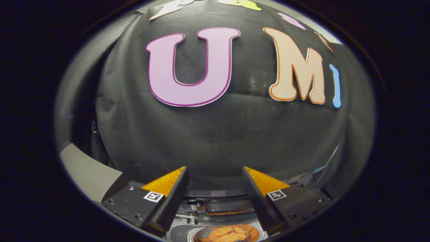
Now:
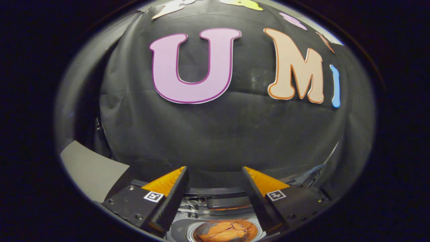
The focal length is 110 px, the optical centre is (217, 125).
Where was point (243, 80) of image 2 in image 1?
[243, 81]
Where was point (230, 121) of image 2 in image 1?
[230, 124]
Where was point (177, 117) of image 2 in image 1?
[174, 121]
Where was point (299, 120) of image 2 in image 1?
[300, 122]
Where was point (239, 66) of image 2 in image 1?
[239, 67]
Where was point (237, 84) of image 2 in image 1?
[237, 85]
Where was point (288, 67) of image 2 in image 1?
[289, 67]
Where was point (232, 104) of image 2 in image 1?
[232, 106]
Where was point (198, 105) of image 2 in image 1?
[196, 107]
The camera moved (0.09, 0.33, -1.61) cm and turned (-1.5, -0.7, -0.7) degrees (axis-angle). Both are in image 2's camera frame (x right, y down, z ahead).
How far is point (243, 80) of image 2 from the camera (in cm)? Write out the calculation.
Same point in image 1: (243, 81)
Lens distortion: too large to triangulate
Depth ≈ 28.1 cm
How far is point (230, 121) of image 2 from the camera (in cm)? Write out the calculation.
Same point in image 1: (230, 124)
Lens distortion: small
With the camera's turn undone = (230, 124) rotated by (1.5, 0.7, 0.7) degrees = (231, 121)
Disparity in x = 231 - 230 = 1 px, too small to triangulate
Depth ≈ 34.5 cm
